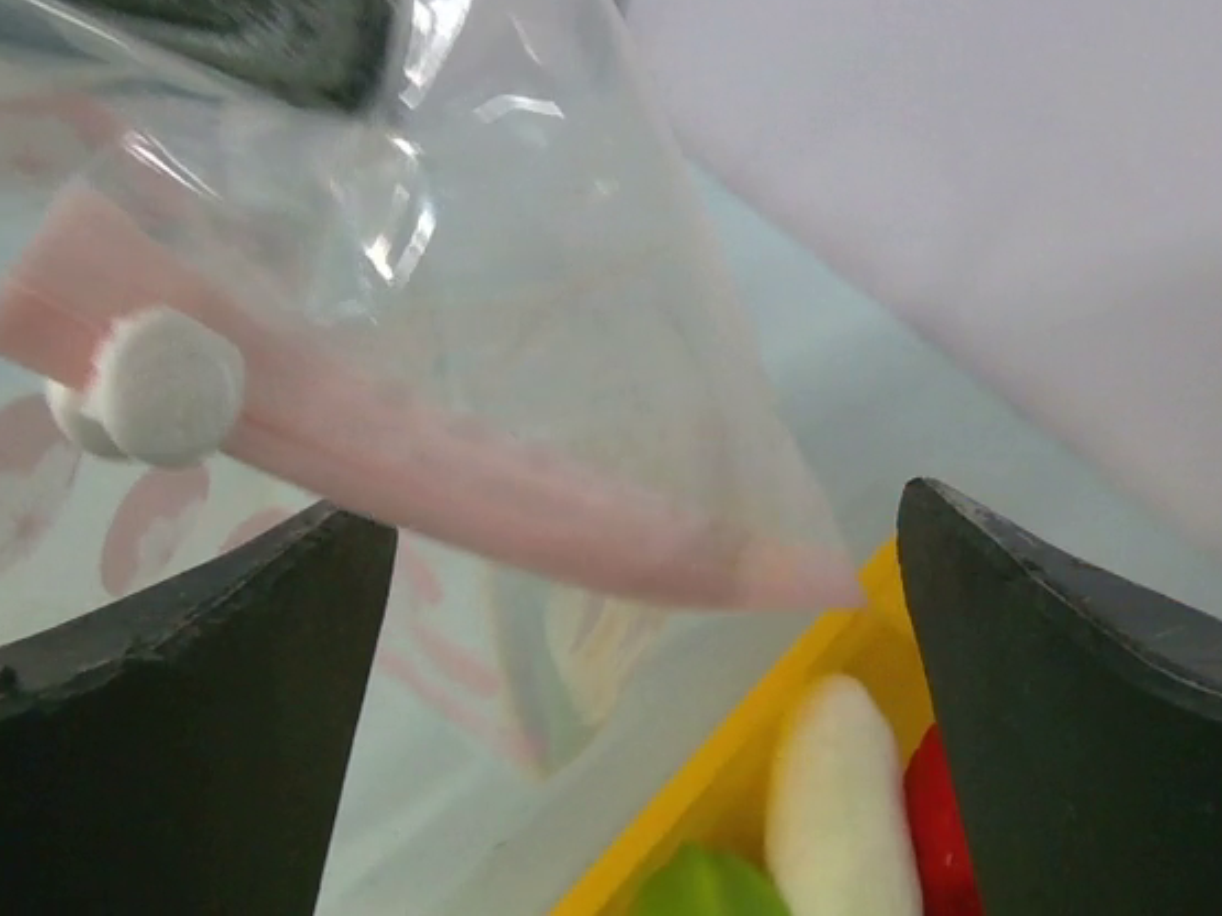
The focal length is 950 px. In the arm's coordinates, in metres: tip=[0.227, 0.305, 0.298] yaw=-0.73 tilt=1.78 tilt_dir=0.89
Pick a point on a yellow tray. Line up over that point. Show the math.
Yellow tray: pixel (705, 807)
Going straight down, the gripper lands: below the picture
Gap right in the picture ≈ 0.072 m
Gap up in the picture ≈ 0.077 m
Picture right, in the arm's axes = (cos(yaw), sin(yaw)) = (cos(-0.73), sin(-0.73)) = (0.745, -0.667)
Picture up, in the arm's axes = (-sin(yaw), cos(yaw)) = (0.667, 0.745)
Move = gap right × picture right + gap up × picture up = 0.072 × (0.745, -0.667) + 0.077 × (0.667, 0.745) = (0.105, 0.009) m
Goal = tip + move = (0.227, 0.305) + (0.105, 0.009) = (0.332, 0.314) m
Distance to move = √(0.105² + 0.009²) = 0.105 m
Lined up before moving (within 0.02 m)? 0.105 ≥ 0.02, so no
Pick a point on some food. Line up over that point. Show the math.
Food: pixel (842, 866)
Going straight down, the gripper lands: below the picture
Gap right in the picture ≈ 0.123 m
Gap up in the picture ≈ 0.059 m
Picture right, in the arm's axes = (cos(yaw), sin(yaw)) = (cos(-0.73), sin(-0.73)) = (0.745, -0.667)
Picture up, in the arm's axes = (-sin(yaw), cos(yaw)) = (0.667, 0.745)
Move = gap right × picture right + gap up × picture up = 0.123 × (0.745, -0.667) + 0.059 × (0.667, 0.745) = (0.131, -0.038) m
Goal = tip + move = (0.227, 0.305) + (0.131, -0.038) = (0.358, 0.267) m
Distance to move = √(0.131² + (-0.038)²) = 0.136 m
Lined up before moving (within 0.02 m)? 0.136 ≥ 0.02, so no
